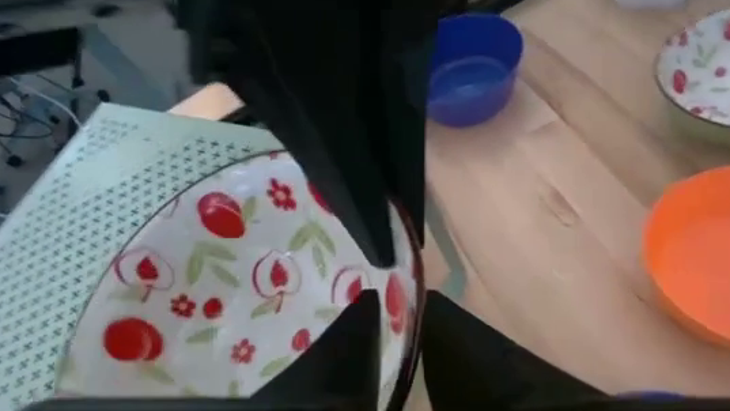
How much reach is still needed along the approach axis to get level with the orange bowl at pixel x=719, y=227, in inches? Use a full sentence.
The orange bowl at pixel x=719, y=227 lies ahead of the gripper tips, along the gripper axis, by 7.4 in.
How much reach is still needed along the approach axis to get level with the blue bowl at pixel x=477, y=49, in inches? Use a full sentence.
The blue bowl at pixel x=477, y=49 lies ahead of the gripper tips, along the gripper axis, by 15.5 in.
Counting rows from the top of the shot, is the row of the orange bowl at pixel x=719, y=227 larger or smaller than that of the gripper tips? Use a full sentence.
The row number is smaller for the orange bowl at pixel x=719, y=227.
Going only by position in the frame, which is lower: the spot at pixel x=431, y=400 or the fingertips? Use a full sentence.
In the frame, the spot at pixel x=431, y=400 appears lower than the fingertips.
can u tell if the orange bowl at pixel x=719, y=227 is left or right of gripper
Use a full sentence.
Relative to the end effector, the orange bowl at pixel x=719, y=227 falls on the right.
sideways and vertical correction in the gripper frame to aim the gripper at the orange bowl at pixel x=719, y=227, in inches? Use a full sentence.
The alignment correction needed for the orange bowl at pixel x=719, y=227 in the tool frame is 9.3 in to the right and 1.6 in down.
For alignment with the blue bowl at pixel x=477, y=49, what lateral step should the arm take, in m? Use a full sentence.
The off-center distance of the blue bowl at pixel x=477, y=49 from the gripper centerline is 0.107 m to the right.
